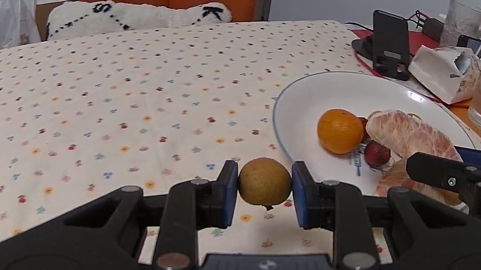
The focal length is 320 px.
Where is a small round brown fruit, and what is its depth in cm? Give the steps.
Location: (263, 178)
Edges: (264, 157), (264, 206)
Apparent size = 206 - 157 = 49 px
Physical size ~ 2.3 cm
Depth = focal length * physical size / apparent size = 320 * 2.3 / 49 = 15.0 cm
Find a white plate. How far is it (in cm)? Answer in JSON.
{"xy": [306, 98], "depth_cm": 32.0}
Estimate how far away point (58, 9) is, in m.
0.656
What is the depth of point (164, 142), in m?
0.276
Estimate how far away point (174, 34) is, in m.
0.475
